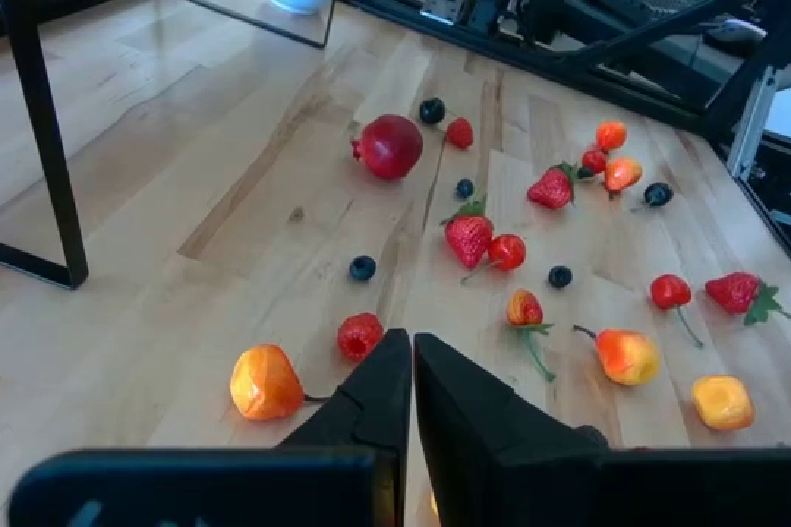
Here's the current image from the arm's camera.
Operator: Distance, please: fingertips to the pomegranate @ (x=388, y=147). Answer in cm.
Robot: 27.4
